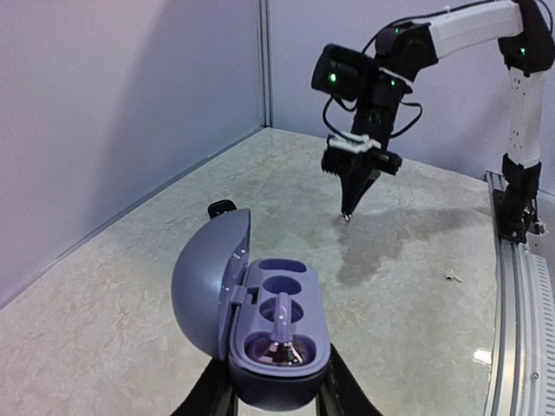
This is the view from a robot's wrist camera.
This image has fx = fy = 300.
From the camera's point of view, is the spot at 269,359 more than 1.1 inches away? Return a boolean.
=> true
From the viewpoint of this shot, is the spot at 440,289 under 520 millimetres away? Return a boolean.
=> true
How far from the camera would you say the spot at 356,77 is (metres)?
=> 0.347 metres
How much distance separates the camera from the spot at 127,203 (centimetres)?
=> 61.7 centimetres
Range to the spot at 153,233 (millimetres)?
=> 528 millimetres
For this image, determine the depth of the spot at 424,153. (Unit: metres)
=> 0.782 metres
